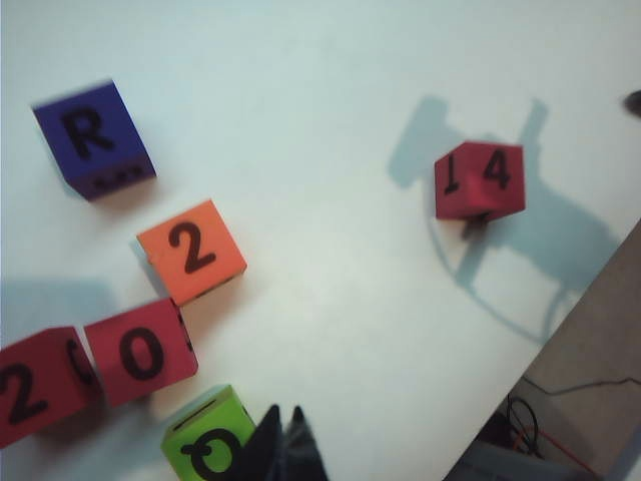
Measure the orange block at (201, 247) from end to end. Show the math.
Real size ~ 4.9 cm
Endpoints: (157, 271), (229, 233)
Size in the image = sqrt((229 - 157)**2 + (271 - 233)**2) = 81 px
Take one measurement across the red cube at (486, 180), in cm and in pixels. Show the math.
Real size ~ 6.9 cm
Endpoints: (435, 180), (524, 180)
Size in the image = 524 - 435 = 89 px
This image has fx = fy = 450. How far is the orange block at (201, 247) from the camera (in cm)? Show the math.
Distance = focal length * real size / size in the image = 450 * 4.9 / 81 = 27.2 cm
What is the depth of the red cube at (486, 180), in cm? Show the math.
Distance = focal length * real size / size in the image = 450 * 6.9 / 89 = 34.9 cm
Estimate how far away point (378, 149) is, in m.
0.384
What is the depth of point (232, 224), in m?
0.347
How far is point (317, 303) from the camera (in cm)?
35.4
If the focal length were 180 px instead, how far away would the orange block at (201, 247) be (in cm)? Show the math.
Distance = focal length * real size / size in the image = 180 * 4.9 / 81 = 10.9 cm
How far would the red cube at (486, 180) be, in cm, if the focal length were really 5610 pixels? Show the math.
Distance = focal length * real size / size in the image = 5610 * 6.9 / 89 = 434.9 cm
